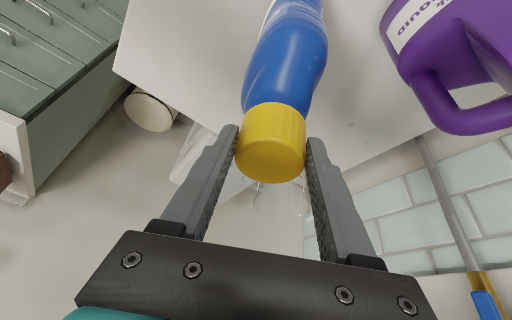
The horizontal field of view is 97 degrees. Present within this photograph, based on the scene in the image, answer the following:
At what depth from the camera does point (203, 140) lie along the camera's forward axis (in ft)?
2.41

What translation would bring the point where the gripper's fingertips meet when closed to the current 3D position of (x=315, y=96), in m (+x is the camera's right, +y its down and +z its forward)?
(0.100, -0.105, 0.256)

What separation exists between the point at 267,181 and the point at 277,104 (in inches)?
2.22

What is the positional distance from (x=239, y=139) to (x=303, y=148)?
0.04 meters

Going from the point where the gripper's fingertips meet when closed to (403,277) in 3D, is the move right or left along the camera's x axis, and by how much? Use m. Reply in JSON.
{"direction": "right", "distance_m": 0.028}

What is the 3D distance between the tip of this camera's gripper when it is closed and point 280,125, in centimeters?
2.6

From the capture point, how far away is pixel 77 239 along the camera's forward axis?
3.064 feet

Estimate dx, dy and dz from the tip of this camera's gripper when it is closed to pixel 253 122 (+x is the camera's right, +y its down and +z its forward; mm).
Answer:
(-13, -11, -18)

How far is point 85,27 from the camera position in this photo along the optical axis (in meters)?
0.80

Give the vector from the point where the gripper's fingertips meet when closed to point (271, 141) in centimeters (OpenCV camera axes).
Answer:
(-0.2, 0.3, -3.1)

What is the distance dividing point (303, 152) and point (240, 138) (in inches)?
1.66

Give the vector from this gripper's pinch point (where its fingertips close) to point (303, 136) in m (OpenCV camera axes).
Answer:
(0.020, -0.002, -0.014)

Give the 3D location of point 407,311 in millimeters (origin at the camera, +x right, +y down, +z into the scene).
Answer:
(35, 35, 53)

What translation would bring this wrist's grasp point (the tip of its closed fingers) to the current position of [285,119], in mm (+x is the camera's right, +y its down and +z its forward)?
(8, -13, -19)

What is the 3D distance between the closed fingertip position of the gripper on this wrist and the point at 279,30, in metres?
0.09

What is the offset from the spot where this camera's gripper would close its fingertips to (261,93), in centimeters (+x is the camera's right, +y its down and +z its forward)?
(-0.7, -3.6, 0.3)

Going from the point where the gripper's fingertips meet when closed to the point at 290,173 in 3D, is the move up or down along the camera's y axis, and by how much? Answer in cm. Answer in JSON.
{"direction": "down", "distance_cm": 2.3}

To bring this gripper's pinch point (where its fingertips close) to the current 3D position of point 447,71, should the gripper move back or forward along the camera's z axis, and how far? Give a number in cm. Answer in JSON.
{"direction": "forward", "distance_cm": 6.8}

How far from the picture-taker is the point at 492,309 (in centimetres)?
25.1

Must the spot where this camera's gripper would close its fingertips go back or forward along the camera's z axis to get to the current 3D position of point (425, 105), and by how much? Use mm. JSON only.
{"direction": "forward", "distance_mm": 54}
